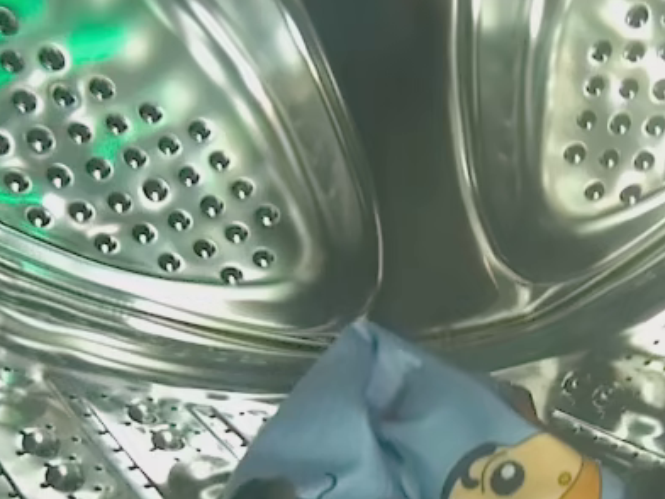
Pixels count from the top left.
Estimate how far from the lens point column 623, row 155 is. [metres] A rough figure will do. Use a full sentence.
Along the camera's viewing axis, point column 623, row 155 is 0.33 metres out.
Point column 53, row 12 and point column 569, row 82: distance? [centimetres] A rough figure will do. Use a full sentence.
Measured in 3D, the distance from point column 53, row 12 to point column 569, row 82 is 19 centimetres.
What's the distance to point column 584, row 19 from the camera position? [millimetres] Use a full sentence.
The z-distance from the camera to point column 584, row 19 is 319 millimetres.
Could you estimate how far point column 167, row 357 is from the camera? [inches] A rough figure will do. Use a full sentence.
Looking through the camera, point column 167, row 357 is about 14 inches away.
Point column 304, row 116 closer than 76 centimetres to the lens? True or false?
True.
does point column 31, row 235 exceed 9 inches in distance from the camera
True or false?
True.
